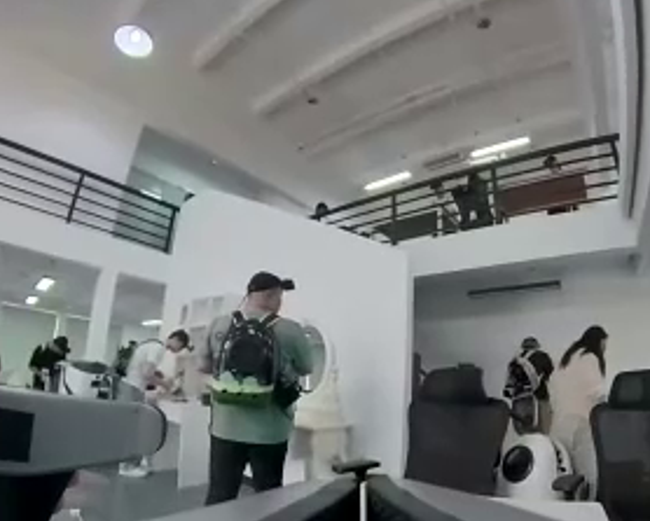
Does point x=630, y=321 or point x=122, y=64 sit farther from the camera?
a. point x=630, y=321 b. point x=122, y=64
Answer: b. point x=122, y=64
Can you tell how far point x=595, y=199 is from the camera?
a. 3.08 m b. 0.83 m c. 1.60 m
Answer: a. 3.08 m
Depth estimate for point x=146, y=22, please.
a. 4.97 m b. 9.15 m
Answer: a. 4.97 m
